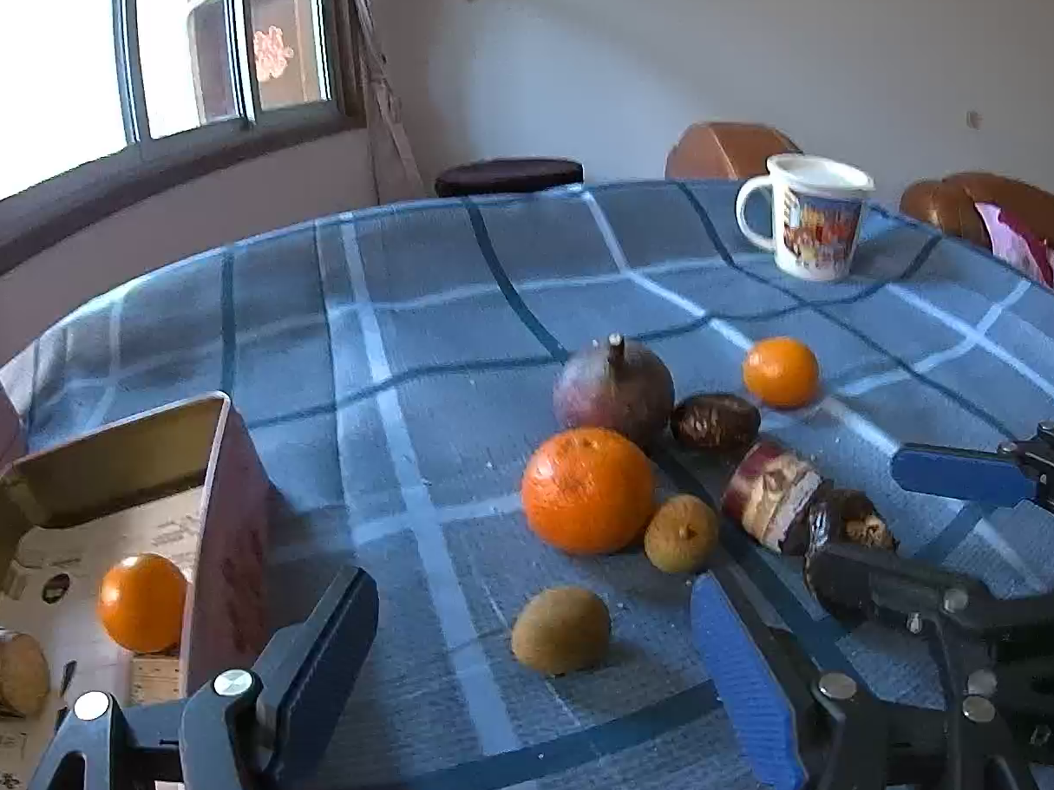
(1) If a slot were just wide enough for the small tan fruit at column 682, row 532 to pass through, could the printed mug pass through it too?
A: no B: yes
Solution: A
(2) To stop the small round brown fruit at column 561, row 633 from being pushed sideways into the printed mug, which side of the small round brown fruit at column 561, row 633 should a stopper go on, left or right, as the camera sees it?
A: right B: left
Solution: A
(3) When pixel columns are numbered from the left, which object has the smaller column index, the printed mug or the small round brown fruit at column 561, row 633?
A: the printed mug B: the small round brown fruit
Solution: B
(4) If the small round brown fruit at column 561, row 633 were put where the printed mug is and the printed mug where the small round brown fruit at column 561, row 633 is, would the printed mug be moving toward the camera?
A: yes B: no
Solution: A
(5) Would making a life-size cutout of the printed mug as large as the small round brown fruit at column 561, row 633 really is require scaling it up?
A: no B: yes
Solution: A
